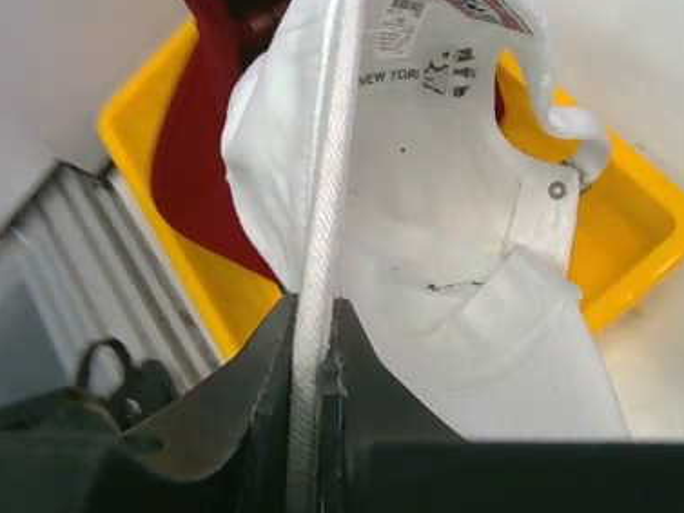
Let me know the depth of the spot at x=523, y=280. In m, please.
roughly 0.252 m

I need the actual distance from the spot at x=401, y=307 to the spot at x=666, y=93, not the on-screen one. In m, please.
roughly 0.266 m

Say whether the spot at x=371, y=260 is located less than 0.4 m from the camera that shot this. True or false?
true

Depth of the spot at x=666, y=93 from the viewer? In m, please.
roughly 0.411 m

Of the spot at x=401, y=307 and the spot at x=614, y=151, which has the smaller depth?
the spot at x=401, y=307

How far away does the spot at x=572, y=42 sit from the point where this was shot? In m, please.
roughly 0.449 m

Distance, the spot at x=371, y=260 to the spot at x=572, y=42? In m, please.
roughly 0.285 m

